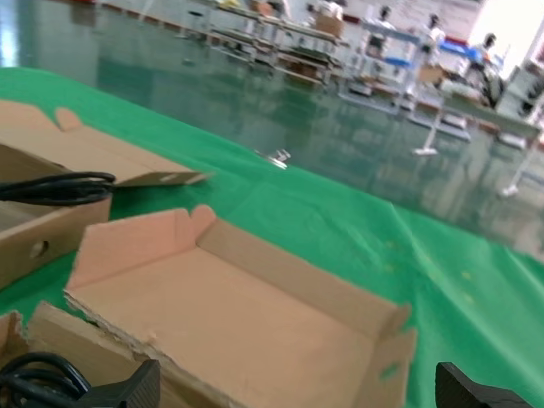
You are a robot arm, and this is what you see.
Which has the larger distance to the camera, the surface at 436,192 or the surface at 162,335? Looks like the surface at 436,192.
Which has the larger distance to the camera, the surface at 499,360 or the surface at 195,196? Looks like the surface at 195,196.
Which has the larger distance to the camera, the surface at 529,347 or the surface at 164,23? Looks like the surface at 164,23.
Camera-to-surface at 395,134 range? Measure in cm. Maybe 326.3 centimeters.
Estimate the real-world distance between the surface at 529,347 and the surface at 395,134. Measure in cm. Straight line: 303.6 centimeters.
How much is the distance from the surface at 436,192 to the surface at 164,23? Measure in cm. Close to 351.3 centimeters.
